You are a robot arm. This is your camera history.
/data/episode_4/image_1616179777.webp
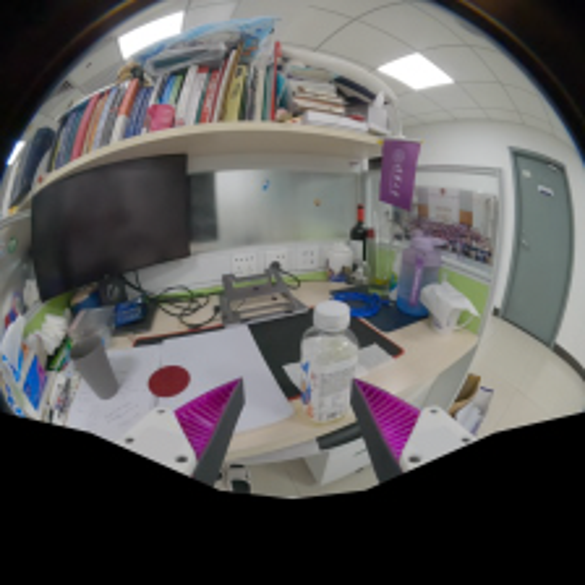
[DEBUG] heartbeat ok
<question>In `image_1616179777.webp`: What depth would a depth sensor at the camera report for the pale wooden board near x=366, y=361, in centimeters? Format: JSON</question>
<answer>{"result_cm": 41.8}</answer>
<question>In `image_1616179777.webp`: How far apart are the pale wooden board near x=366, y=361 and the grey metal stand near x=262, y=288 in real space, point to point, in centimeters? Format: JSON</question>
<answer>{"result_cm": 37.9}</answer>
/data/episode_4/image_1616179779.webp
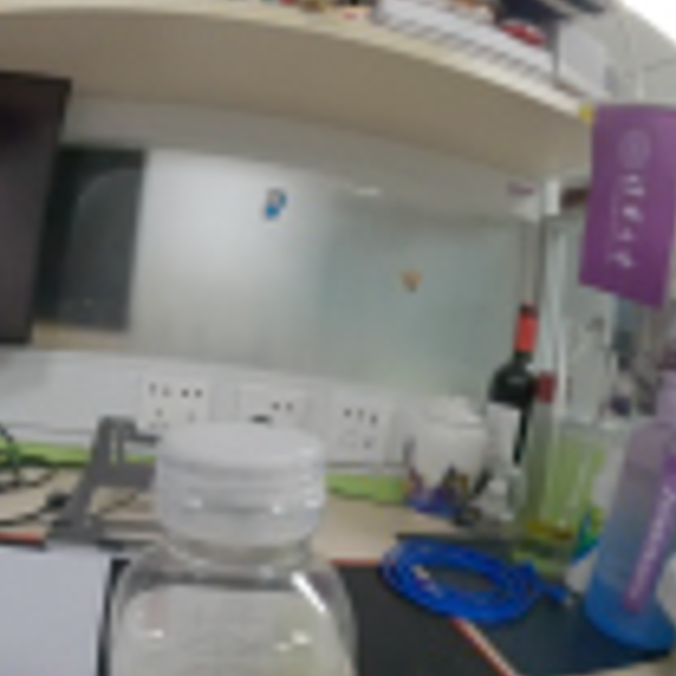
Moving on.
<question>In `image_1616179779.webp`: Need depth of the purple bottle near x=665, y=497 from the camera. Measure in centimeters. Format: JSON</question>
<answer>{"result_cm": 37.4}</answer>
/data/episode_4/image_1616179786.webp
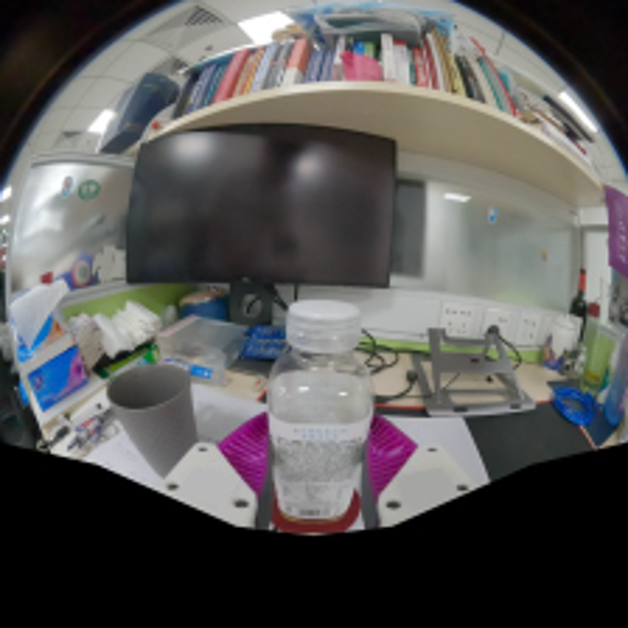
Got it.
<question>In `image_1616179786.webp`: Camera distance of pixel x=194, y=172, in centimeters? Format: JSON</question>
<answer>{"result_cm": 36.9}</answer>
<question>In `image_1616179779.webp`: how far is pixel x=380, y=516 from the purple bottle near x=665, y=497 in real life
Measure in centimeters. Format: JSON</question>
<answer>{"result_cm": 36.8}</answer>
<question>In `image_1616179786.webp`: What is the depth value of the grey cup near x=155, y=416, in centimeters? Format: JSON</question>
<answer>{"result_cm": 13.7}</answer>
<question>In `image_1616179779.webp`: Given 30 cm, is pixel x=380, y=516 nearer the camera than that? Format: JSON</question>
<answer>{"result": false}</answer>
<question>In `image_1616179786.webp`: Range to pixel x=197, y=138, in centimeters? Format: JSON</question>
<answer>{"result_cm": 34.6}</answer>
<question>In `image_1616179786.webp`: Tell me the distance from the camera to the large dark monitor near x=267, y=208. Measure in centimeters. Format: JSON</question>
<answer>{"result_cm": 41.1}</answer>
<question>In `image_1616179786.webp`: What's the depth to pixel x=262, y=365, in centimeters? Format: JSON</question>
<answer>{"result_cm": 43.6}</answer>
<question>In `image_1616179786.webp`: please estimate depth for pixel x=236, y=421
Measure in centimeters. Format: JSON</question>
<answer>{"result_cm": 27.8}</answer>
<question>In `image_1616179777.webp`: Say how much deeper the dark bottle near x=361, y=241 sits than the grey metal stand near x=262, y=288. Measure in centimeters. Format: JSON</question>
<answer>{"result_cm": 13.2}</answer>
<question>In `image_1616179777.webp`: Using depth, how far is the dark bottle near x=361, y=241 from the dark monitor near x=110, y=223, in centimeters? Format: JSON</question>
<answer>{"result_cm": 83.0}</answer>
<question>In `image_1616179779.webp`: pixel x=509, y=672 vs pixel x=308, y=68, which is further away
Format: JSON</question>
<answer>{"result": "pixel x=308, y=68"}</answer>
